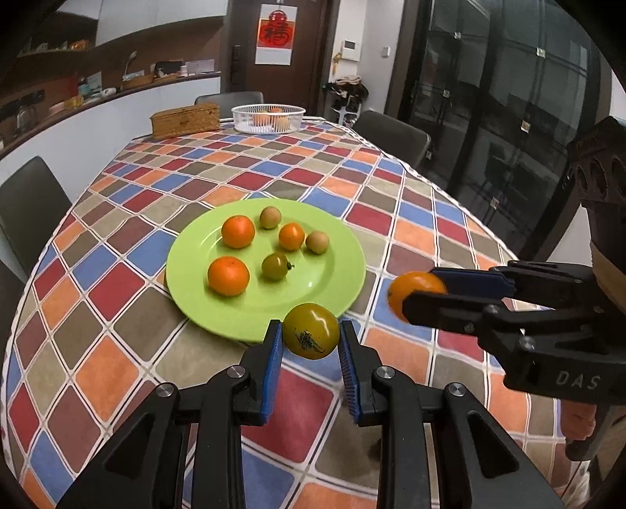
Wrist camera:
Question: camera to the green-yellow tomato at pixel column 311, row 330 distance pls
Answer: 10.8cm

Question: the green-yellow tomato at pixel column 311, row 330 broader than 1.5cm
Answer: yes

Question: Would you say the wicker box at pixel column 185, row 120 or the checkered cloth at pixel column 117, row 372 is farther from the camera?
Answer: the wicker box

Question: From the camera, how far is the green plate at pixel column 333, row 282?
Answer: 24.8cm

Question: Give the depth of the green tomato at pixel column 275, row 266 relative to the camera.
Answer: 23.9cm

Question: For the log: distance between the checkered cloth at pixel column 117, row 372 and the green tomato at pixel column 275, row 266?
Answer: 19.3cm

